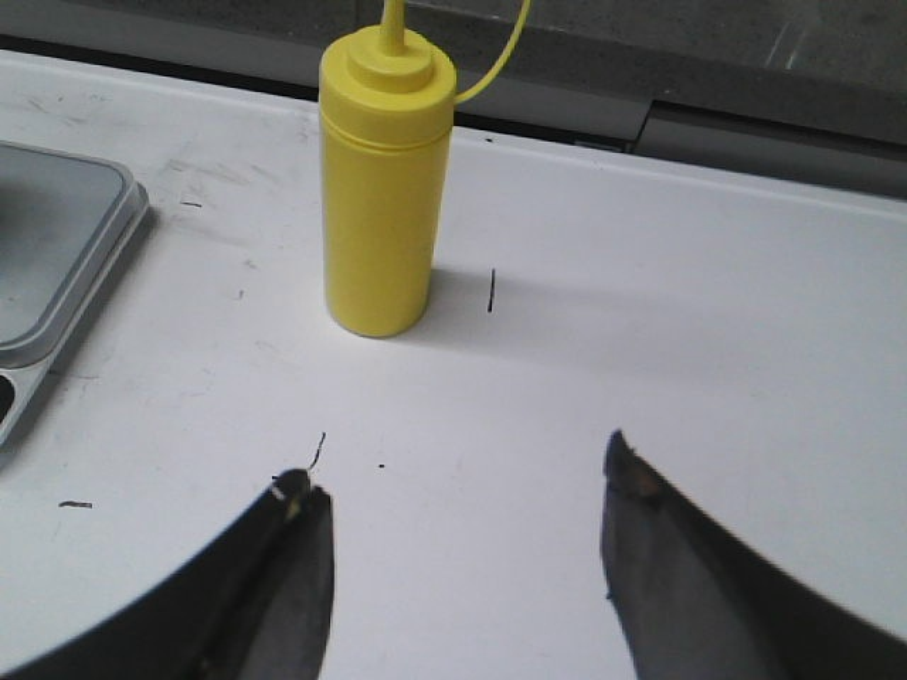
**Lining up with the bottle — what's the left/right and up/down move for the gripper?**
Correction is 3.0 cm to the left and 5.7 cm up.

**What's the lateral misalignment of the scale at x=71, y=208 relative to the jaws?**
22.1 cm to the left, roughly.

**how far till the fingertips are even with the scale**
The scale: 30.0 cm.

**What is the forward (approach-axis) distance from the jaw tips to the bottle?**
The bottle: 21.1 cm.

